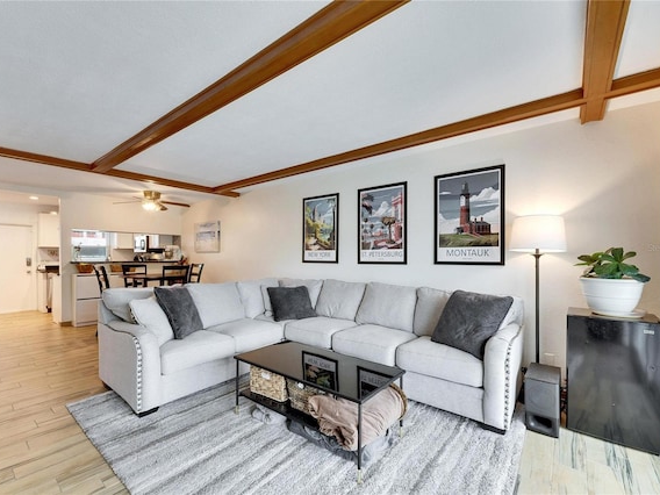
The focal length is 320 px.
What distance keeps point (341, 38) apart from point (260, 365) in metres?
2.10

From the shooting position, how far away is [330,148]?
3567 millimetres

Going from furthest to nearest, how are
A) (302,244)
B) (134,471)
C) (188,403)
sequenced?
1. (302,244)
2. (188,403)
3. (134,471)

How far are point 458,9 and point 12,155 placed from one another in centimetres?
450

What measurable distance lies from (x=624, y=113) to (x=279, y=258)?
424cm

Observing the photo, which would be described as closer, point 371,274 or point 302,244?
point 371,274

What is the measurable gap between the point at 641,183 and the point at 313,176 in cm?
342

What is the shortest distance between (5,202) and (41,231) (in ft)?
2.61

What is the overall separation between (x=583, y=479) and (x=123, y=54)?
3.55 m

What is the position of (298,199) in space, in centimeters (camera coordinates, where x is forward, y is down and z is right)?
(489, -74, -50)

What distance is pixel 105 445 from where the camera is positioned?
78.9 inches

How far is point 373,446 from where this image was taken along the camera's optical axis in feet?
6.66

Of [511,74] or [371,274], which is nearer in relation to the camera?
[511,74]

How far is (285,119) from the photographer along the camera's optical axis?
9.06ft

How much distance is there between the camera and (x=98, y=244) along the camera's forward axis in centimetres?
590

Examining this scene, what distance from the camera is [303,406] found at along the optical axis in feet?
7.18

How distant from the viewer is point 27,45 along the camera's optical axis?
5.50 feet

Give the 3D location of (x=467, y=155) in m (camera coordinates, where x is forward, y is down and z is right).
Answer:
(3.35, -0.95, 1.41)

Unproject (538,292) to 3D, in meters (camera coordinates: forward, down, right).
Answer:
(2.83, 0.39, 1.80)

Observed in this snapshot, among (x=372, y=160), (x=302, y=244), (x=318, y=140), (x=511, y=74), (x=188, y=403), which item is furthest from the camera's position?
(x=302, y=244)

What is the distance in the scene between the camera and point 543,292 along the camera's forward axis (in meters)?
2.94

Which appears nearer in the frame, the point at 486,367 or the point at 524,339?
the point at 486,367

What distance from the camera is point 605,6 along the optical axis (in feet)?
4.70
